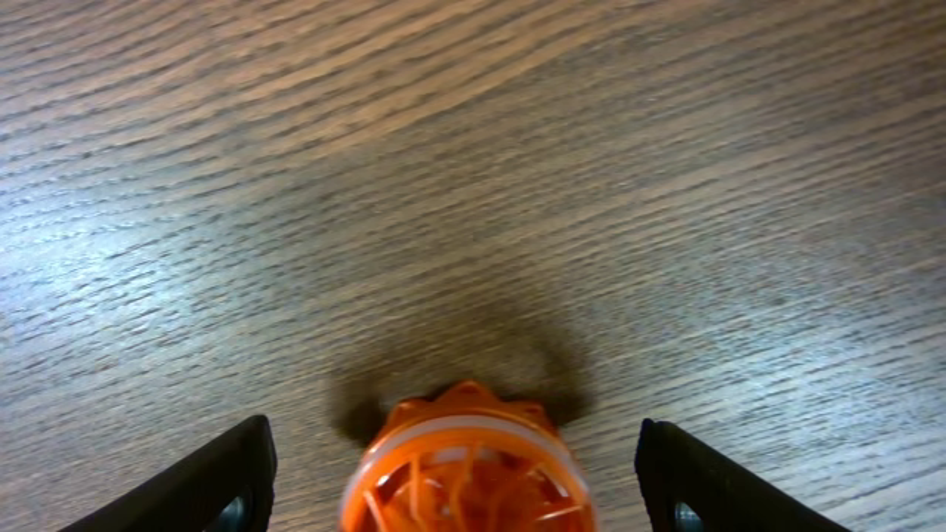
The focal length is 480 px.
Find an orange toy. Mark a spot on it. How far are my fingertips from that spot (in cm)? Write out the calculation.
Where the fingertips would meet: pixel (467, 440), depth ≈ 9.5 cm
Orange toy: pixel (467, 470), depth ≈ 8.5 cm
Ahead = object depth - fingertip depth = 8.5 - 9.5 = -1.0 cm
Right of the fingertips ≈ 0.0 cm
Down from the fingertips ≈ 0.2 cm
Total distance = √(ahead² + right² + down²) = √((-1.0)² + 0.0² + 0.2²) = 1.0 cm
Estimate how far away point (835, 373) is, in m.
0.11
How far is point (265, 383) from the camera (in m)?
0.11
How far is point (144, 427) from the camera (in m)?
0.11
